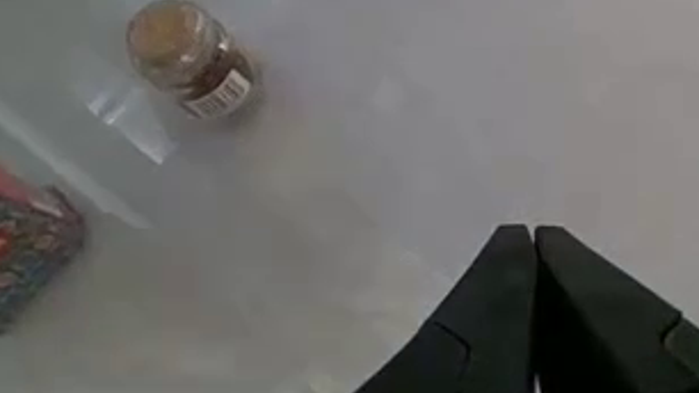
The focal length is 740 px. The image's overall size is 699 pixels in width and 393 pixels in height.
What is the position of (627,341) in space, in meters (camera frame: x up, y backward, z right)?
(-0.014, -0.068, 0.026)

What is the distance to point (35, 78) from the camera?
43.1cm

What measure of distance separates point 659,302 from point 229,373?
0.273 meters

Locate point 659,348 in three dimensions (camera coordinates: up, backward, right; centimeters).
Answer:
(-1.4, -6.6, 2.8)

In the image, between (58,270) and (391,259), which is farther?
(58,270)

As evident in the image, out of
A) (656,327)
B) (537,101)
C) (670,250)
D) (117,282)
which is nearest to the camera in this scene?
(656,327)

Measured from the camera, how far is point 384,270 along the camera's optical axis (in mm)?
318

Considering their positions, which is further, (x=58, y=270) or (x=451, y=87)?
(x=58, y=270)

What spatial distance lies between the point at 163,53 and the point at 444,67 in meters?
0.122

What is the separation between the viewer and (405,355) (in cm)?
7.0

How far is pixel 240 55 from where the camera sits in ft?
1.171

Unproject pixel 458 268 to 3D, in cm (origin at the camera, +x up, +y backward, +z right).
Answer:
(-2.9, -30.7, 4.5)

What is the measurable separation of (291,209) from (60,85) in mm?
164

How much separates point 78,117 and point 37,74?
4.5 centimetres

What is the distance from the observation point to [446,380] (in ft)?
0.208

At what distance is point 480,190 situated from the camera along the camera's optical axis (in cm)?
31.3

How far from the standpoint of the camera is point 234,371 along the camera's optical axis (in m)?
0.330

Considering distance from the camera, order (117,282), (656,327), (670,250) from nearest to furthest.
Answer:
(656,327), (670,250), (117,282)

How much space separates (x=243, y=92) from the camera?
361 mm

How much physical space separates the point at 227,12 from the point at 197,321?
0.159 metres

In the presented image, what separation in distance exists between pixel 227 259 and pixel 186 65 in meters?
0.088

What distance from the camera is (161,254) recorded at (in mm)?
362
